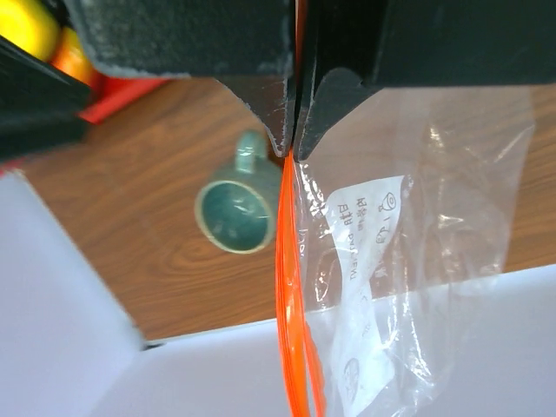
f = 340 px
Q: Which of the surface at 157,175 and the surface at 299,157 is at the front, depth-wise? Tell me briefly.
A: The surface at 299,157 sits closer.
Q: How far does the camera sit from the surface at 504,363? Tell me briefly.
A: That's 12.5 inches.
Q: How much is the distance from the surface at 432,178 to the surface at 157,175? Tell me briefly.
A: 14.3 inches
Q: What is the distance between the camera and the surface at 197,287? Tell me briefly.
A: The depth is 22.4 inches.
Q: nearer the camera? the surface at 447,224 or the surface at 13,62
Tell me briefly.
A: The surface at 13,62, by the look of it.
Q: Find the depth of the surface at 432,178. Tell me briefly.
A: Roughly 14.1 inches.
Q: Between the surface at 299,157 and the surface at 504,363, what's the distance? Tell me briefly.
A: 12.8 inches
